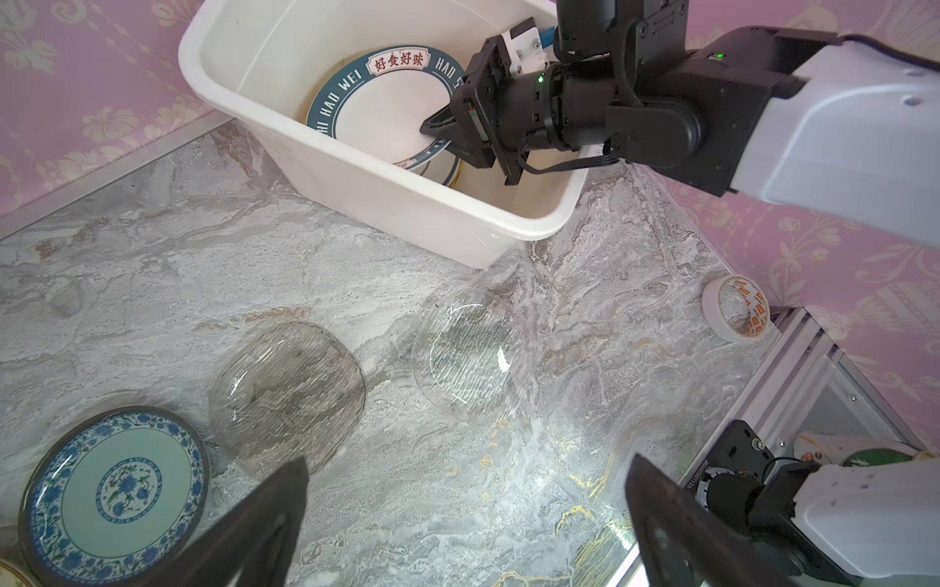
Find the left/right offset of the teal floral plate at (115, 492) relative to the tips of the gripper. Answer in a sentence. It's 338 millimetres to the left.
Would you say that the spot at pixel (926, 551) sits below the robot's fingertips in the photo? Yes.
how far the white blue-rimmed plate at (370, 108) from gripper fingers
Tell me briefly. Estimated at 394 millimetres.
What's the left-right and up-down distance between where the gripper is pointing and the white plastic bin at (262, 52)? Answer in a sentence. That's 187 millimetres to the left and 134 millimetres up.
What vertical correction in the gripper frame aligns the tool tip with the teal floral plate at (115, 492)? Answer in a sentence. The up/down offset of the teal floral plate at (115, 492) from the tool axis, in the tool frame, is 222 millimetres down.
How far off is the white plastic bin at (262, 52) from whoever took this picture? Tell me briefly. Somewhere near 311 millimetres.
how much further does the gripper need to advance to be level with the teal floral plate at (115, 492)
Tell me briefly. 145 millimetres ahead.
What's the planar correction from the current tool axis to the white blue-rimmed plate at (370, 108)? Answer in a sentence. To center the white blue-rimmed plate at (370, 108) on the tool axis, the gripper moves 106 millimetres to the left and 90 millimetres up.
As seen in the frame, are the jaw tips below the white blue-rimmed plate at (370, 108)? Yes.
